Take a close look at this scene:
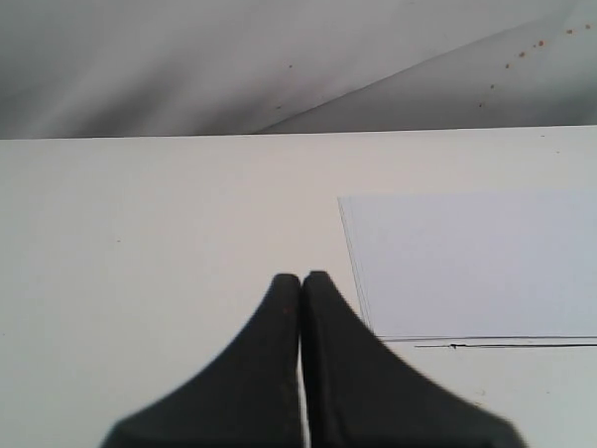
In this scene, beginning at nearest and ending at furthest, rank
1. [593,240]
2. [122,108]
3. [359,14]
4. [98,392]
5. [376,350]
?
[376,350]
[98,392]
[593,240]
[359,14]
[122,108]

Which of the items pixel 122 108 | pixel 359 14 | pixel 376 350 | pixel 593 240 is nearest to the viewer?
pixel 376 350

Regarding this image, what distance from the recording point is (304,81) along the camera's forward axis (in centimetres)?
74.8

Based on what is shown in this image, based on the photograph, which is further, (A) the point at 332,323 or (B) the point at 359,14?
(B) the point at 359,14

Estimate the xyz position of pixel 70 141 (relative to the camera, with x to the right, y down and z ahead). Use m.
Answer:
(-0.313, -0.114, 0.670)

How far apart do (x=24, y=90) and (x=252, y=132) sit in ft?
1.141

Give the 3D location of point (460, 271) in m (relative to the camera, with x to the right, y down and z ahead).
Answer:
(0.145, 0.042, 0.444)

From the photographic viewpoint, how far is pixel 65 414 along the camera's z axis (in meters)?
0.332

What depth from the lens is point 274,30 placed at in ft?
2.255

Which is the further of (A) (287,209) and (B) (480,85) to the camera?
(B) (480,85)

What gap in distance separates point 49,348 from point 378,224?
1.019 feet

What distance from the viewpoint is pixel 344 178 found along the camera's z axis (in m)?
0.575

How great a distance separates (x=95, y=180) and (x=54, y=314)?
0.715 ft

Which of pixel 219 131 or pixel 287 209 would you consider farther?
pixel 219 131

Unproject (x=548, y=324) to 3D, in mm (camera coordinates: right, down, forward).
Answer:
(197, 79, 393)

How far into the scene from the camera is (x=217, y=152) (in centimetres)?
63.6

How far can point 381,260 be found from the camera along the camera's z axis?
1.495ft

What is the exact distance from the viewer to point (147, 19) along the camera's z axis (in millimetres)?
666

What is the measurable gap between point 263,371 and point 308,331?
2.5cm

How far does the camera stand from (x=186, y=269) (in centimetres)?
44.6

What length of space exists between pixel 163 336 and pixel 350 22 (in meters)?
0.513

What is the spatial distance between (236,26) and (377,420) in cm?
69.7

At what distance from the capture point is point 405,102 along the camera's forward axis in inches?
30.90
